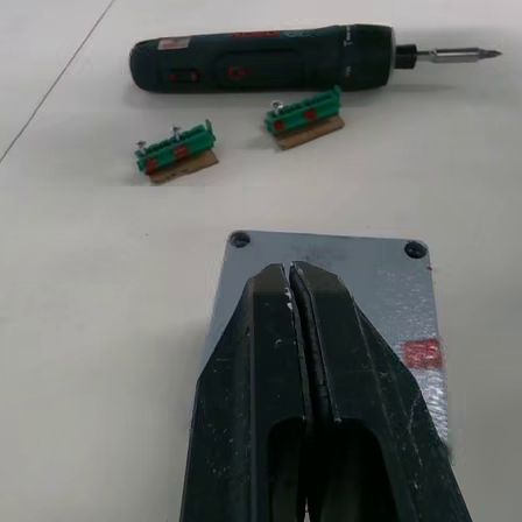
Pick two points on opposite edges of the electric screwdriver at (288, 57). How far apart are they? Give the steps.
Real span ≈ 23.3 cm
Opposite edges: (129, 60), (499, 55)
Span in the image = √((499 − 129)² + (60 − 55)²) = 370 px
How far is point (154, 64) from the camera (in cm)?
28.3
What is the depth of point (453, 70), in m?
0.287
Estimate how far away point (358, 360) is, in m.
0.062
